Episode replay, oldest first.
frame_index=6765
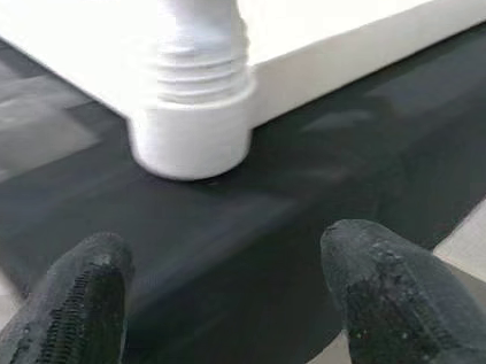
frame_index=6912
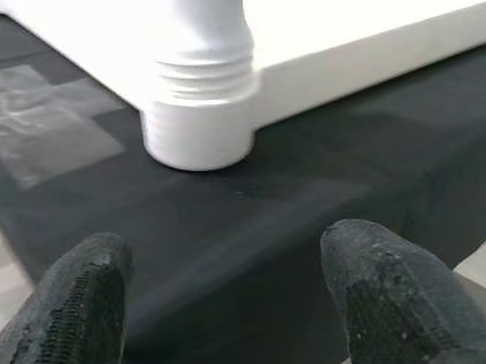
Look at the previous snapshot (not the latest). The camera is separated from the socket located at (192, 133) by 182 mm.
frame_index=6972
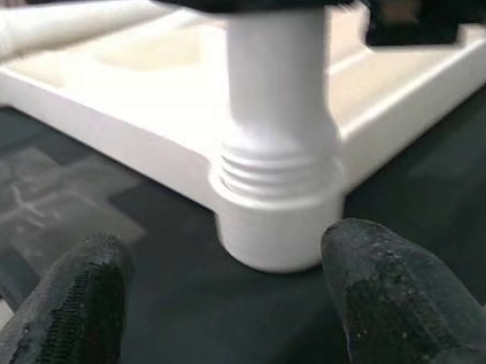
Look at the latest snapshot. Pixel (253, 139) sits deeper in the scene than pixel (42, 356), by 101 mm.
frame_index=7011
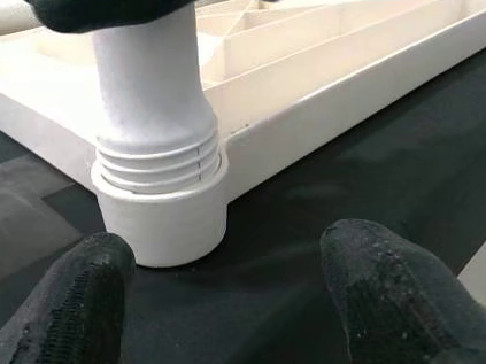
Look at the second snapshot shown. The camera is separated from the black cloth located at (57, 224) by 174 mm.
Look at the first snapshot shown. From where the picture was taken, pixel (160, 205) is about 181 mm away.
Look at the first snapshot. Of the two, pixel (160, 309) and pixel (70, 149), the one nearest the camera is pixel (160, 309).
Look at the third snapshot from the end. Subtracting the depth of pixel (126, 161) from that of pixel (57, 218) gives -35 mm.
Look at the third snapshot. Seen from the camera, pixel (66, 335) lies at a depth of 65 mm.
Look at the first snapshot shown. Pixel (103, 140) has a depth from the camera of 218 mm.
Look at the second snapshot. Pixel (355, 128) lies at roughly 249 mm from the camera.
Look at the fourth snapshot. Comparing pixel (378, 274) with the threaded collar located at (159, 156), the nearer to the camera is pixel (378, 274).
